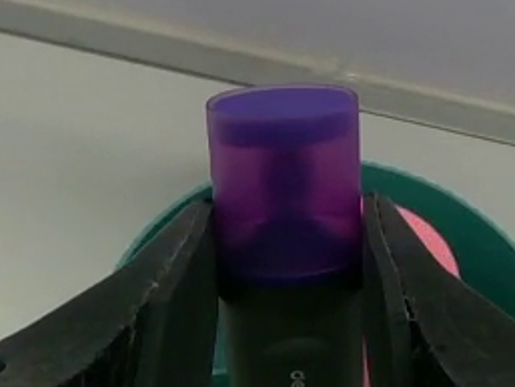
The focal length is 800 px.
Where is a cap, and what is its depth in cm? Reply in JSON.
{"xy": [281, 141], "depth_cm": 12.6}
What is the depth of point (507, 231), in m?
0.392
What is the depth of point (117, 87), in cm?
42.1
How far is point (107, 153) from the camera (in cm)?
39.0
